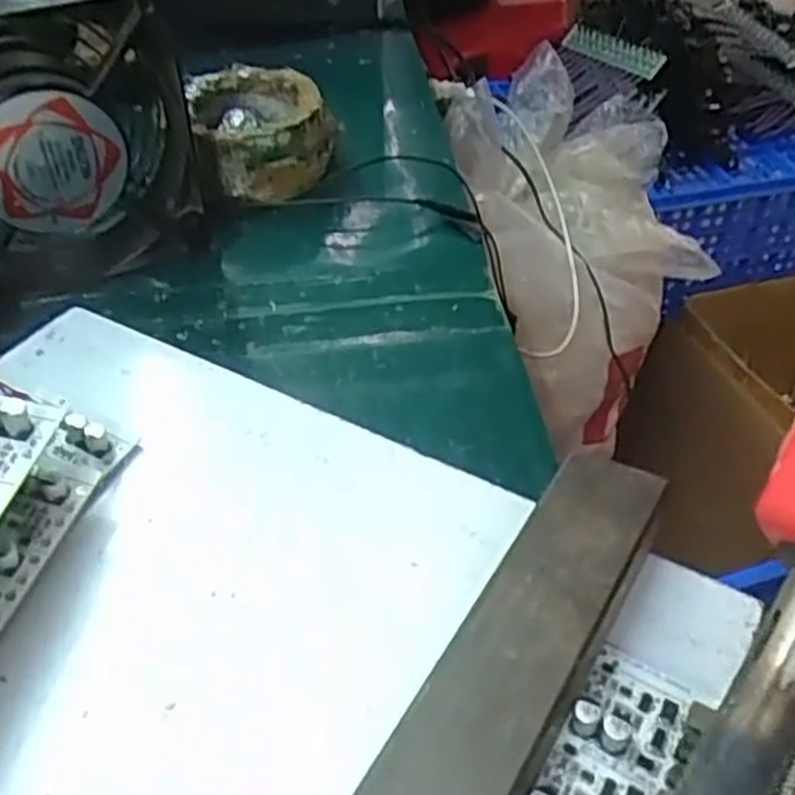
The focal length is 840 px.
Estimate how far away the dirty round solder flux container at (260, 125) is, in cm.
44.9
